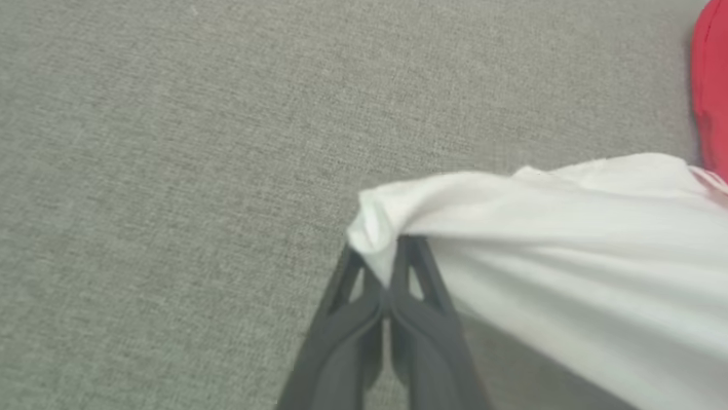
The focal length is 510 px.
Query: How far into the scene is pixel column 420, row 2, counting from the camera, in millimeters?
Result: About 263 mm from the camera.
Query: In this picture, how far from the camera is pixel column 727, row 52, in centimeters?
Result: 25.8 cm from the camera.
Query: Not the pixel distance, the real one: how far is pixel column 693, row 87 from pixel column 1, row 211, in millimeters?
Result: Estimated: 302 mm.
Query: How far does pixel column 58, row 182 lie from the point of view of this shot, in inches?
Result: It's about 6.7 in away.
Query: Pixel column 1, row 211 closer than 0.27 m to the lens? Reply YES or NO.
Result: YES.
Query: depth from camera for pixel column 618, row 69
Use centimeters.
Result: It's roughly 24.9 cm from the lens.
